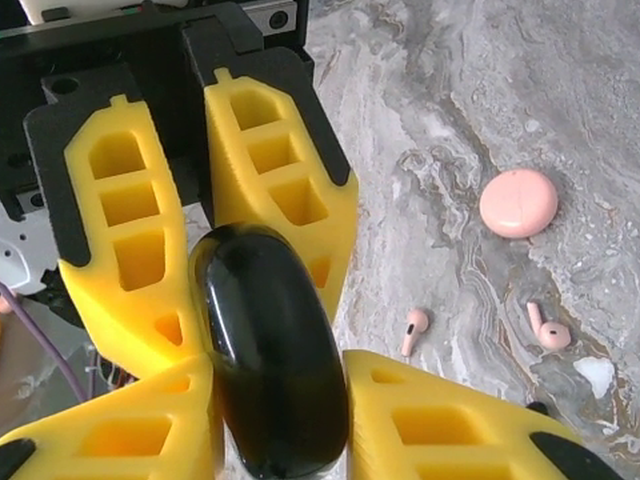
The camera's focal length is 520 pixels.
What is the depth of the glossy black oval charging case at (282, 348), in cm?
8.0
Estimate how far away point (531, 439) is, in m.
0.06
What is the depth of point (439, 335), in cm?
35.5
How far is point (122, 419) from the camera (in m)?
0.07
